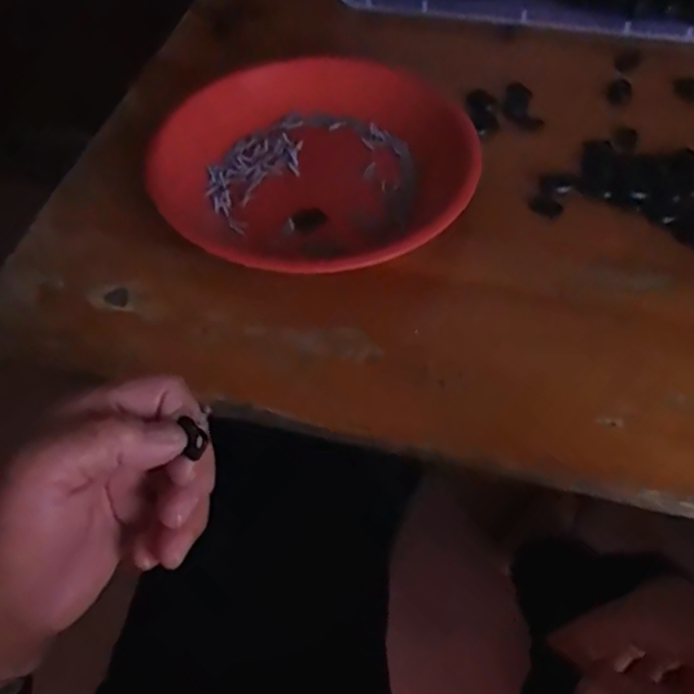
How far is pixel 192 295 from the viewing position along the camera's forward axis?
0.410 metres

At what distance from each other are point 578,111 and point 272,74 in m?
0.208

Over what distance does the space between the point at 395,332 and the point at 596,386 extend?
10.6 cm

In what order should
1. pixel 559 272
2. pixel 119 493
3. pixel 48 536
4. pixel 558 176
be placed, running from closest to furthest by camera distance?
pixel 48 536 < pixel 119 493 < pixel 559 272 < pixel 558 176

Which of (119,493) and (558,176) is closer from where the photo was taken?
(119,493)

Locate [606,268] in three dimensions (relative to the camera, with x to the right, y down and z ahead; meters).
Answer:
(0.146, -0.044, 0.416)

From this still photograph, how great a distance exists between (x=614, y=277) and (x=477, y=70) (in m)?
0.209

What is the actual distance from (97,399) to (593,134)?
0.367 m

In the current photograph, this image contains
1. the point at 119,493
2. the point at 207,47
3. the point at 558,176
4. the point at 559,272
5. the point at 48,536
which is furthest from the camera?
the point at 207,47

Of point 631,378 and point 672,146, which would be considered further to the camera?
point 672,146

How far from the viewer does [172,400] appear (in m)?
0.297

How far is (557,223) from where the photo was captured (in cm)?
43.9

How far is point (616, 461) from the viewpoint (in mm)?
357

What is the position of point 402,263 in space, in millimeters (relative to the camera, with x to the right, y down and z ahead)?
(30, -46, 404)

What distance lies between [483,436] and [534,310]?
7.8 centimetres

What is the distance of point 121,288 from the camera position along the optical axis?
416mm

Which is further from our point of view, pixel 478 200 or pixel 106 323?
pixel 478 200

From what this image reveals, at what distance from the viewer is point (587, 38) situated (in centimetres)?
55.4

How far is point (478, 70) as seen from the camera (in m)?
0.534

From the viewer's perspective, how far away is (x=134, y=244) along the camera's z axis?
43.2 cm

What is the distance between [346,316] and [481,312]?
7.2cm

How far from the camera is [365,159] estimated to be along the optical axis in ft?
1.566

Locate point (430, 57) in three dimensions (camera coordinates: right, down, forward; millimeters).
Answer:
(61, -212, 543)
